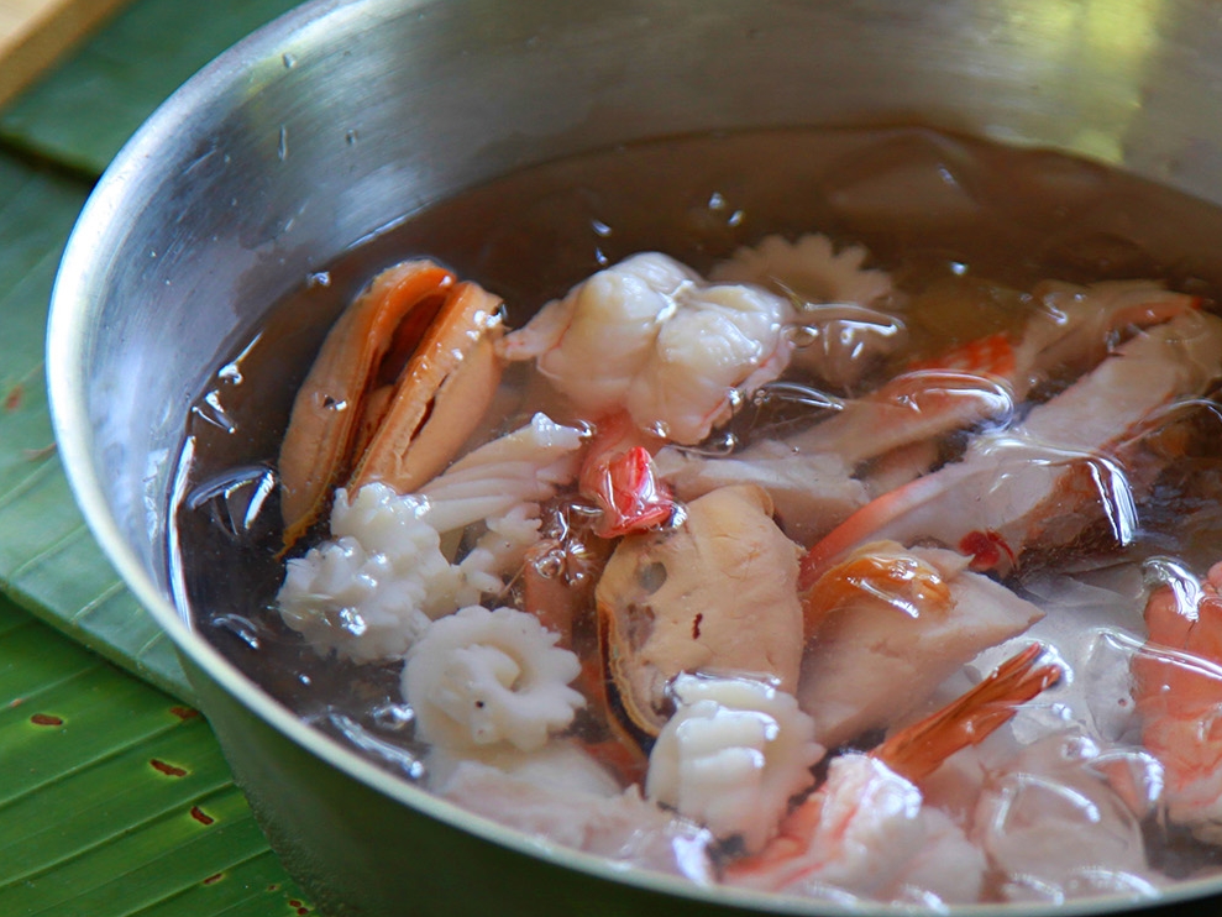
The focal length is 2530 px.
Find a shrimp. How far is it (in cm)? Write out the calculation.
Location: (927, 408)
Edges: (690, 496), (1191, 298)
Span in pixels = sqrt((1191 - 690)^2 + (496 - 298)^2) = 539 px
Physical span: about 7.3 cm
Distance from the camera = focal length * physical span / span in pixels = 2530 * 7.3 / 539 = 34.3 cm
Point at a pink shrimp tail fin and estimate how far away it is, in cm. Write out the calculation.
Location: (970, 714)
Edges: (891, 766), (1055, 660)
Span in pixels = sqrt((1055 - 891)^2 + (766 - 660)^2) = 195 px
Physical span: about 2.3 cm
Distance from the camera = focal length * physical span / span in pixels = 2530 * 2.3 / 195 = 29.8 cm
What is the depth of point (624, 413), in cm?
34.4
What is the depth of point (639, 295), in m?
0.35
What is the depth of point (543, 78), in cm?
37.3
